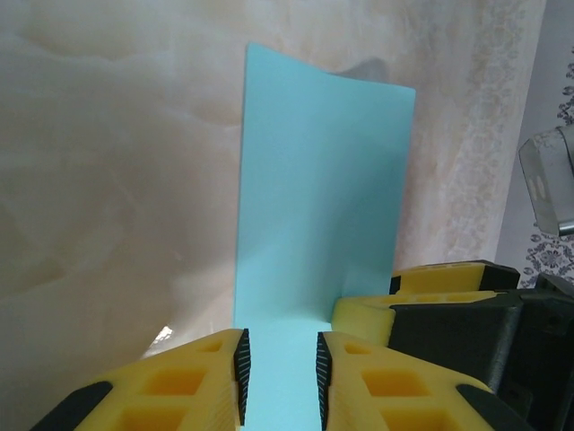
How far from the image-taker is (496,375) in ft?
0.359

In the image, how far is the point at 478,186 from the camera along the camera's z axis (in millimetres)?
367

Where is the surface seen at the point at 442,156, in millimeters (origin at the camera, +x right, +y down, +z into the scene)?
(117, -45, 254)

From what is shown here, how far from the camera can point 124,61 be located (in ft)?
0.243

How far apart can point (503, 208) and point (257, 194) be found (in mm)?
540

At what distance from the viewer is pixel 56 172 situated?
68 mm

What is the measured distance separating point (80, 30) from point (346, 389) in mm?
84

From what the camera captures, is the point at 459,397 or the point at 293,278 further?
the point at 293,278

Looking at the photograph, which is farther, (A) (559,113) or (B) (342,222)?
(A) (559,113)

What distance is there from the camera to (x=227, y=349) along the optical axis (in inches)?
3.07

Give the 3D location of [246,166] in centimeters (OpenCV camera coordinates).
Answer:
(-1.1, -1.6, 10.7)

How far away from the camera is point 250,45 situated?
0.327 feet

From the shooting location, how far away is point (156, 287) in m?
0.091

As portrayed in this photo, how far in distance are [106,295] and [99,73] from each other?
48 millimetres

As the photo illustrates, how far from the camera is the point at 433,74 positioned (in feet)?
0.692

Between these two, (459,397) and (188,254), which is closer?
(459,397)

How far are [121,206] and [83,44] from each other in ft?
0.110

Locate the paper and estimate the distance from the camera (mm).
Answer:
(323, 180), 140 mm
